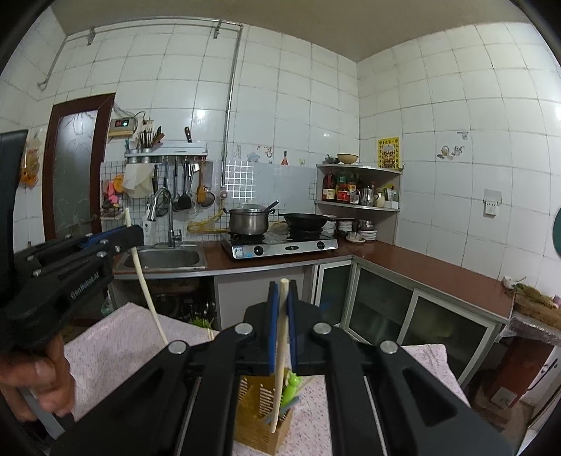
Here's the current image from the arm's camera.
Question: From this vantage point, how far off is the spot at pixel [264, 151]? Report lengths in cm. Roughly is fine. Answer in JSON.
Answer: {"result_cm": 161}

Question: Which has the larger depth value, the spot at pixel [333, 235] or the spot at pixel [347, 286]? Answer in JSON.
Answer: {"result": "spot at pixel [333, 235]"}

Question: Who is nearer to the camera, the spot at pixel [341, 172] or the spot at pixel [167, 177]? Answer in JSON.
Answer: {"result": "spot at pixel [167, 177]"}

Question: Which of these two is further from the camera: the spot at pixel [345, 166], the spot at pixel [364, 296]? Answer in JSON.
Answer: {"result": "spot at pixel [345, 166]"}

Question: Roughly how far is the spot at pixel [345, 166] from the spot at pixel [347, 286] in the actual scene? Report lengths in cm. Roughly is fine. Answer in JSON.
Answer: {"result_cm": 94}

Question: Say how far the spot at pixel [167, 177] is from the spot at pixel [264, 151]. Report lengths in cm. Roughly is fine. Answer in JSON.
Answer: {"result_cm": 76}

